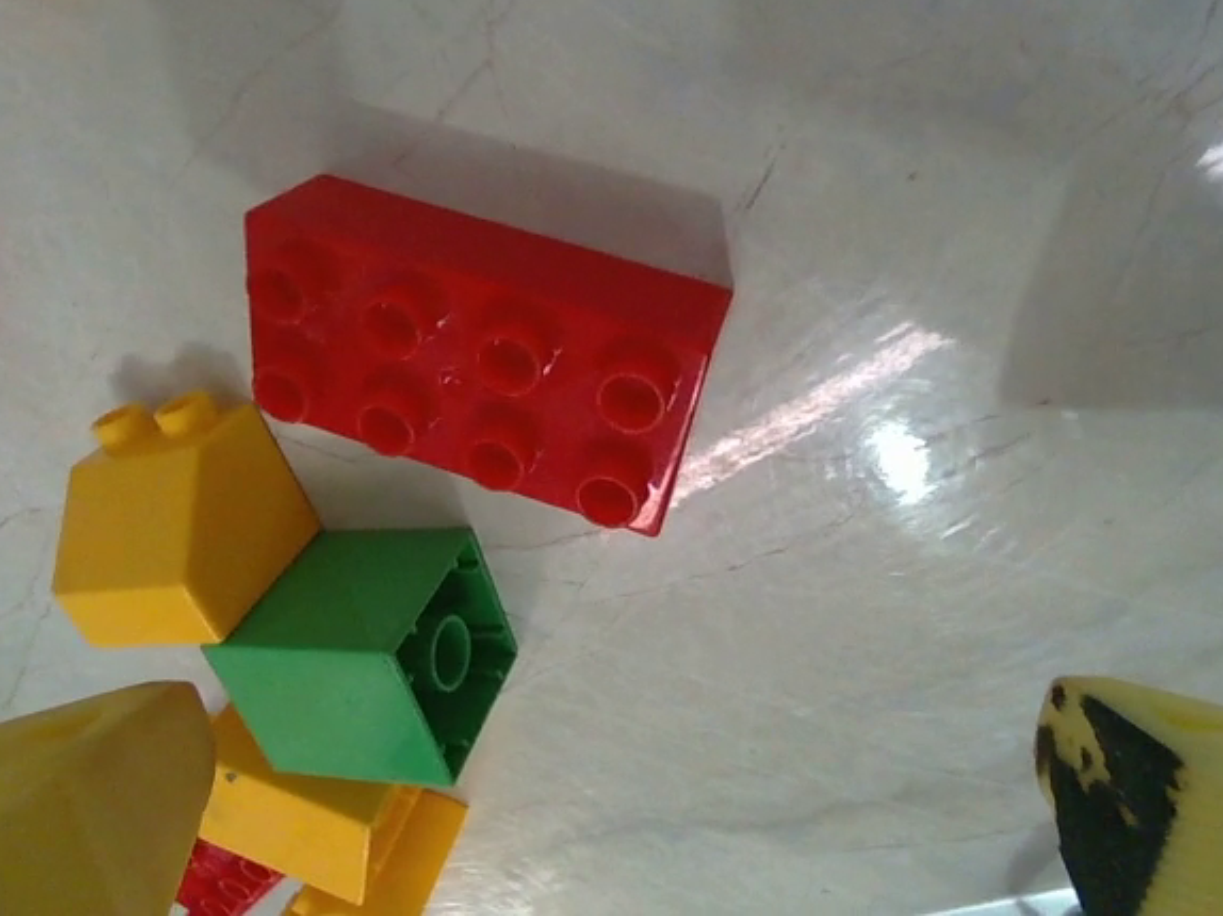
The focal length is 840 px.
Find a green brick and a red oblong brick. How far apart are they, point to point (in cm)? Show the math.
Green brick: at (363, 657), depth: about 12.9 cm
Red oblong brick: at (480, 352), depth: about 10.6 cm
Difference across the image: about 5.0 cm
Depth difference = 12.9 - 10.6 = 2.3 cm
Straight-line distance = sqrt(difference across the image^2 + depth difference^2) = sqrt(5.0^2 + 2.3^2) = 5.5 cm
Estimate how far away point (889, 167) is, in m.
0.103
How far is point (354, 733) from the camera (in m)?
0.140
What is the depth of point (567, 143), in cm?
11.1
